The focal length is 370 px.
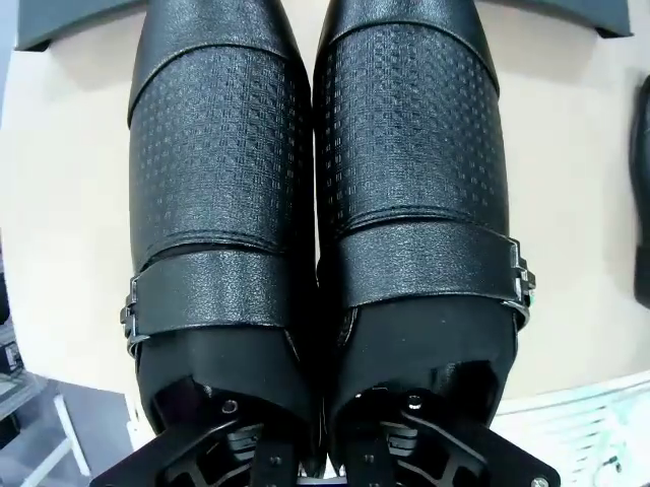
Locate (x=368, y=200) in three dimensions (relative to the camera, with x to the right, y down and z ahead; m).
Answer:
(0.013, -0.015, 0.111)

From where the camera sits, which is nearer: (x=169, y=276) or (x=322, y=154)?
(x=169, y=276)

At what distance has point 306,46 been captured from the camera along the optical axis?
0.951 ft

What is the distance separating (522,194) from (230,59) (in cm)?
29.1

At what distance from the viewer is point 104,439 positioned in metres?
1.347

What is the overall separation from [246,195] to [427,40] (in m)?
0.082

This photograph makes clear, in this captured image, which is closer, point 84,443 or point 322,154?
point 322,154

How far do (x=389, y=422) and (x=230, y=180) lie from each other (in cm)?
8.7

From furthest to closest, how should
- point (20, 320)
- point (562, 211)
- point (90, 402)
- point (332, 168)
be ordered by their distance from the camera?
point (90, 402) > point (20, 320) > point (562, 211) > point (332, 168)

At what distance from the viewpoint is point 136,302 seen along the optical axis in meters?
0.105

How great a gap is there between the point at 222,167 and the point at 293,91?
40 mm

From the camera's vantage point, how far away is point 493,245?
107mm

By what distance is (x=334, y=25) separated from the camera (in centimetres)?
12.1

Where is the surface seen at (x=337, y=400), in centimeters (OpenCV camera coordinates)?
(0.4, 4.5, 10.3)

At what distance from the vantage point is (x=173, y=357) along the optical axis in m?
0.098

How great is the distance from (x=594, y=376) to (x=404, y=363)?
0.390 m

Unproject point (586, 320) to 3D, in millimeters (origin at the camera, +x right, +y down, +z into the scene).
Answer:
(282, 76, 321)

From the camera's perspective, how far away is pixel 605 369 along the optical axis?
32.7 cm

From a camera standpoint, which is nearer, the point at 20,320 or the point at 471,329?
the point at 471,329

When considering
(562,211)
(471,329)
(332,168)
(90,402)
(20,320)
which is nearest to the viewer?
(471,329)

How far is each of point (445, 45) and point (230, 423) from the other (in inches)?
5.56

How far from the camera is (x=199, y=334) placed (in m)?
0.097

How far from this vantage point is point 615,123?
29.2cm
